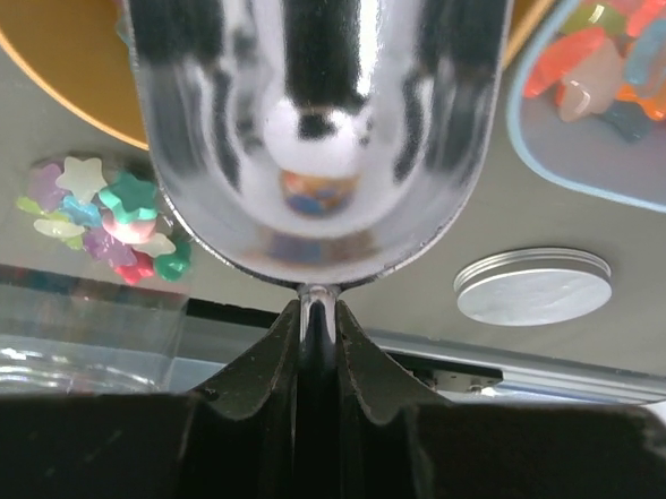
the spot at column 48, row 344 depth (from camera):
15.8 cm
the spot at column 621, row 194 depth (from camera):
12.1 cm
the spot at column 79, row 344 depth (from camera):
16.4 cm
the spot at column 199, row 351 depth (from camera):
43.5 cm
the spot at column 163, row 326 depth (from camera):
20.0 cm
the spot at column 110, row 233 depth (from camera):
20.3 cm
